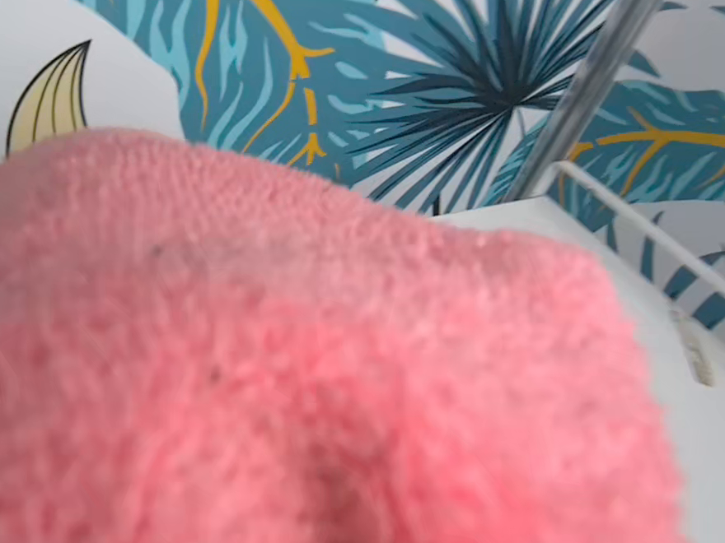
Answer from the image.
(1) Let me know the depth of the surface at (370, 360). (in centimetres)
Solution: Approx. 5.5 cm.
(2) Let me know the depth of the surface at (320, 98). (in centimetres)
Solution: Approx. 50.1 cm.
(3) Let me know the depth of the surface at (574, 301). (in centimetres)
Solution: Approx. 6.8 cm.
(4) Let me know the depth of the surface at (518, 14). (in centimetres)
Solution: Approx. 60.7 cm.
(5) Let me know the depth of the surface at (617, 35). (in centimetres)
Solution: Approx. 71.6 cm.
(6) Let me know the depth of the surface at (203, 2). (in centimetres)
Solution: Approx. 36.7 cm.
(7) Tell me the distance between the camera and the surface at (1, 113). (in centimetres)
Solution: Approx. 32.2 cm.
